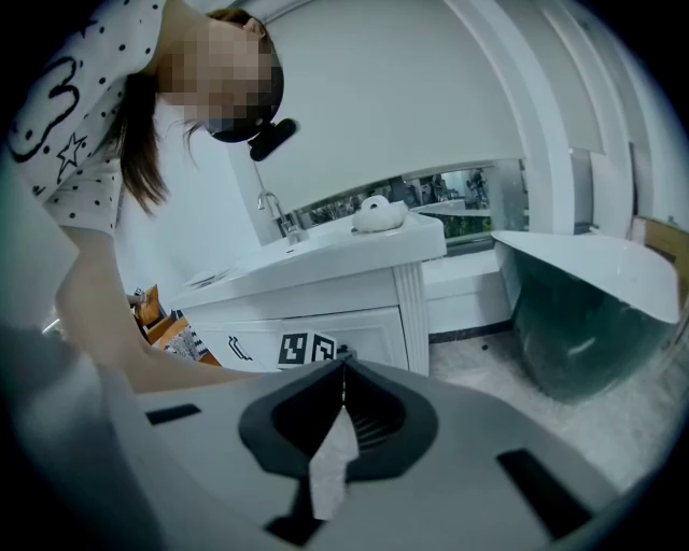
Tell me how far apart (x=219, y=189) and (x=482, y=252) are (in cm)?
166.4

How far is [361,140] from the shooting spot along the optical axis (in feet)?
2.24

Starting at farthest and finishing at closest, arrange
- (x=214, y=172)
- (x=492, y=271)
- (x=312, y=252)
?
(x=214, y=172) > (x=492, y=271) > (x=312, y=252)

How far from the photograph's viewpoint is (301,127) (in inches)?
27.25

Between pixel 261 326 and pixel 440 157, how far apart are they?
1.04 metres

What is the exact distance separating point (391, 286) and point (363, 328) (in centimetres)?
11.1

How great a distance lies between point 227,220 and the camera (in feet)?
2.73

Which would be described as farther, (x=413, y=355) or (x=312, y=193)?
(x=312, y=193)

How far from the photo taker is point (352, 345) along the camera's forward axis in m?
0.35

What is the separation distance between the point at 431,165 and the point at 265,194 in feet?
2.58

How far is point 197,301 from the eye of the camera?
1.284 ft

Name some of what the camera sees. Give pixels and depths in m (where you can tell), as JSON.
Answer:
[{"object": "faucet", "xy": [292, 231], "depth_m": 0.709}, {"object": "vanity", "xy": [365, 291], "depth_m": 0.286}, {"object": "white bathtub", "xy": [587, 313]}]

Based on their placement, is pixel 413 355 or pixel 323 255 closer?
pixel 323 255

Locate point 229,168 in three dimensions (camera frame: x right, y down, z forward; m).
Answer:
(-0.654, -0.587, 0.690)

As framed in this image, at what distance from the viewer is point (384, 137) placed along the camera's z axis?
65.4 centimetres

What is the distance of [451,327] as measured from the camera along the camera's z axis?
0.82m

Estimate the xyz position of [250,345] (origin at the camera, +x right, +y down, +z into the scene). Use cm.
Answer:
(-32.8, 24.4, 47.3)

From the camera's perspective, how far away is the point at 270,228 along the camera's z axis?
3.122 feet
